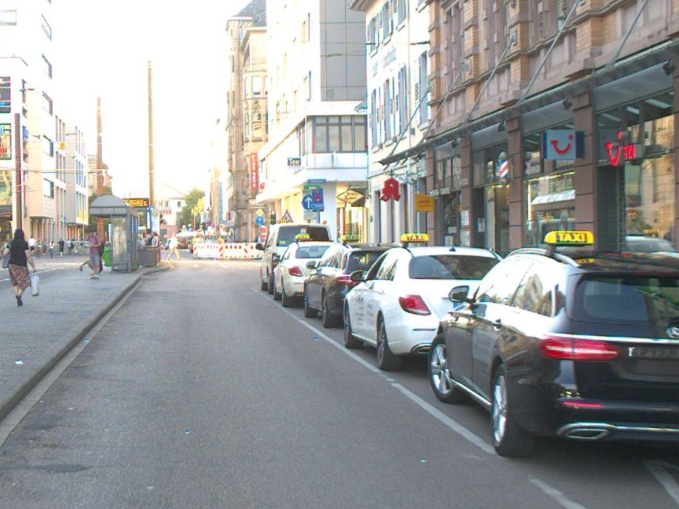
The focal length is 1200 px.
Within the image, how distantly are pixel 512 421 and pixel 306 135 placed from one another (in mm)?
53342

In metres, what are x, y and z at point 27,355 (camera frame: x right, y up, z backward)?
(-3.78, -1.17, -14.29)

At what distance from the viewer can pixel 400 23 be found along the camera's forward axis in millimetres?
40543

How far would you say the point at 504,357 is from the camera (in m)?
9.33

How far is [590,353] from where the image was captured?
26.7ft

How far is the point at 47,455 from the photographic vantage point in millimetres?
8557

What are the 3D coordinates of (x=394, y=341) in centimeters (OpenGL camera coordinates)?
(64, -98, -1425)

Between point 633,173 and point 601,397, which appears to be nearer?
point 601,397

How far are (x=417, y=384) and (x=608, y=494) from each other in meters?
5.77

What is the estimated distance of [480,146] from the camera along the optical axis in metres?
29.3

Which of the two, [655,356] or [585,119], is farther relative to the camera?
[585,119]

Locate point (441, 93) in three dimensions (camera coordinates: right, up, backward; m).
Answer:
(2.85, 4.38, -34.50)

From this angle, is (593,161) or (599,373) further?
(593,161)

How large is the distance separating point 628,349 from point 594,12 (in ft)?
46.8

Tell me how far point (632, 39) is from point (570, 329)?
12.8 meters

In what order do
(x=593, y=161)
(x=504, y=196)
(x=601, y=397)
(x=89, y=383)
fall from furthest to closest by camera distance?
(x=504, y=196)
(x=593, y=161)
(x=89, y=383)
(x=601, y=397)

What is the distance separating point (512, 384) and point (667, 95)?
34.4 feet

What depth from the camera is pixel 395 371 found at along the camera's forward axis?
14.6 meters

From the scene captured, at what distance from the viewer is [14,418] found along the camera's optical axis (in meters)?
10.2

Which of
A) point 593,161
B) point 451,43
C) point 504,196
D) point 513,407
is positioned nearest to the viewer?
point 513,407

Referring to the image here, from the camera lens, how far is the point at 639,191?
19.5 meters

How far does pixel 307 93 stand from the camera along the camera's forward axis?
2691 inches

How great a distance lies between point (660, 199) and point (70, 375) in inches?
408
